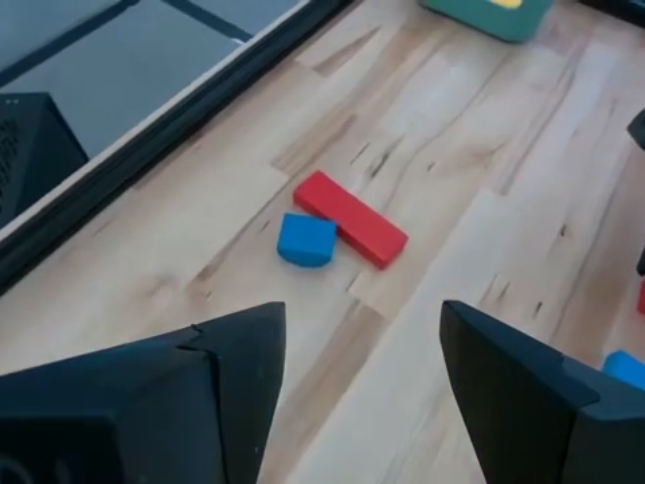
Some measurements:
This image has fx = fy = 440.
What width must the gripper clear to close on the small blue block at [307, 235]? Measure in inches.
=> 1.5 in
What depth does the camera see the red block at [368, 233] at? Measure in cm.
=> 32.2 cm
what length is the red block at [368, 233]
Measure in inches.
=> 3.6 in
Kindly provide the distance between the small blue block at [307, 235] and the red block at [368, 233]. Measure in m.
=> 0.047 m
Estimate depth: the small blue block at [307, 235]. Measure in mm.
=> 309 mm
